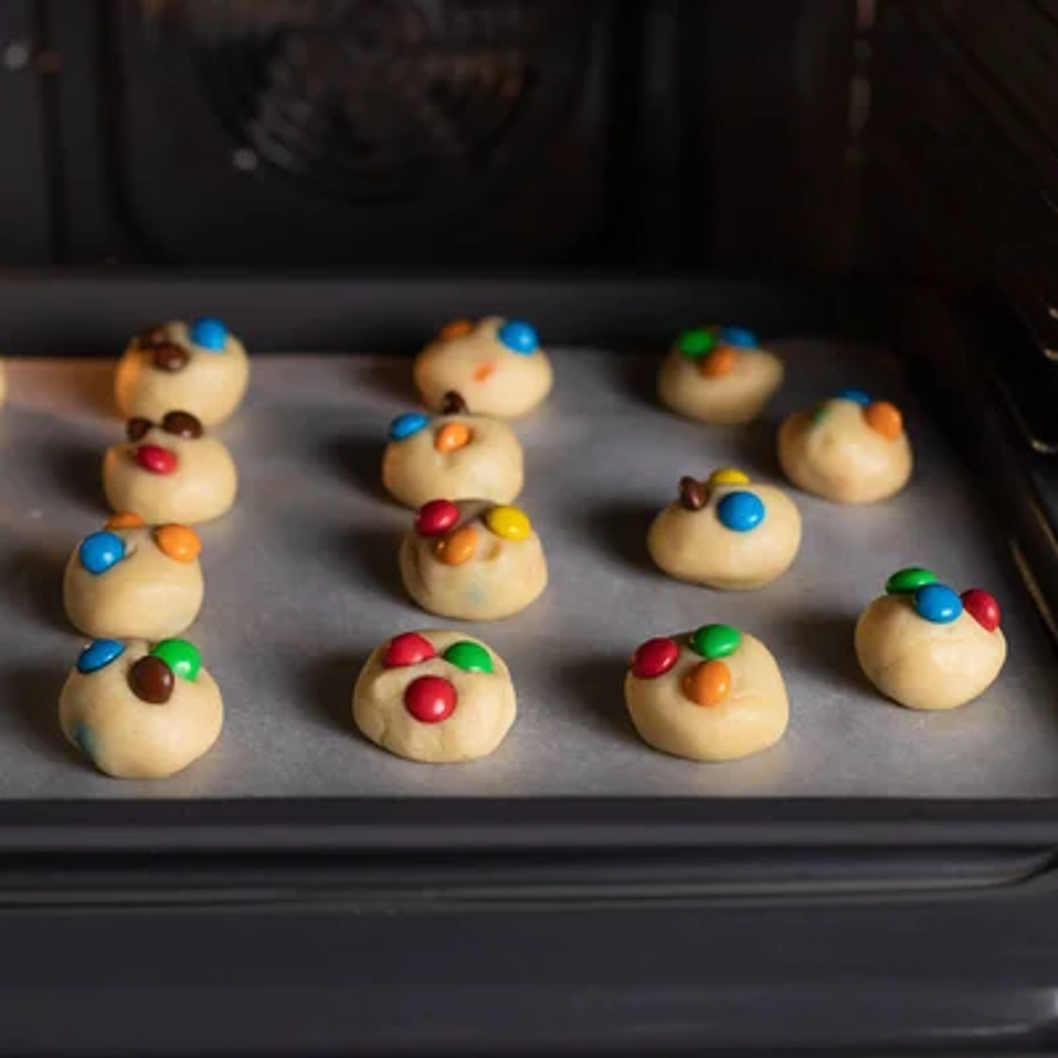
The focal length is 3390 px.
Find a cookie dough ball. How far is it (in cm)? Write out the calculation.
Position in the image: (707, 694)
Endpoints: (622, 686), (786, 704)
Size in the image = sqrt((786 - 622)**2 + (704 - 686)**2) = 165 px
Physical size ~ 4.3 cm
Distance from the camera = focal length * physical size / size in the image = 3390 * 4.3 / 165 = 88.3 cm
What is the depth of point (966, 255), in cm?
106.8
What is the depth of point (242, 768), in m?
0.886
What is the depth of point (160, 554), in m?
0.945
